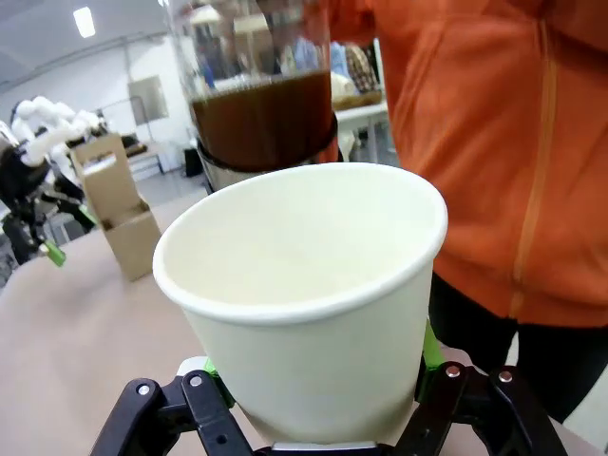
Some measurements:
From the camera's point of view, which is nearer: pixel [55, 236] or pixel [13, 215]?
Closer: pixel [13, 215]

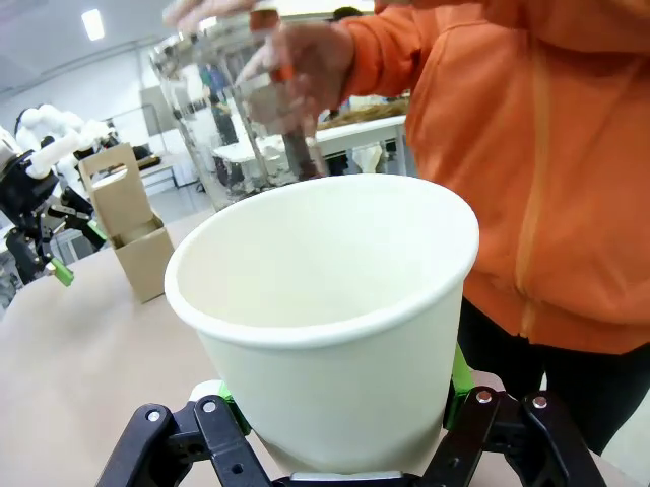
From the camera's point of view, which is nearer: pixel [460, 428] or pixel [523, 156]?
Closer: pixel [460, 428]

